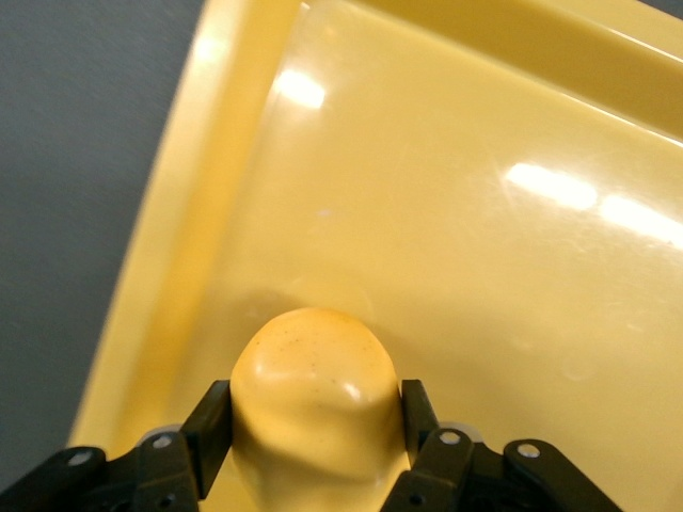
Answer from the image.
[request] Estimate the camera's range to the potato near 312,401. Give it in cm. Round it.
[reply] ~13cm.
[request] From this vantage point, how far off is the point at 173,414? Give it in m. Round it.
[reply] ~0.19m.
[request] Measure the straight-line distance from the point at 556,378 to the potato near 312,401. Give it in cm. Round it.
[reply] ~13cm.
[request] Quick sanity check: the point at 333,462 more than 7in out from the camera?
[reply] Nope.
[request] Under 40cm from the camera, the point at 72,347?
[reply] Yep.
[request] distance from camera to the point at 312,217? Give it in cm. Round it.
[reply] ~18cm.
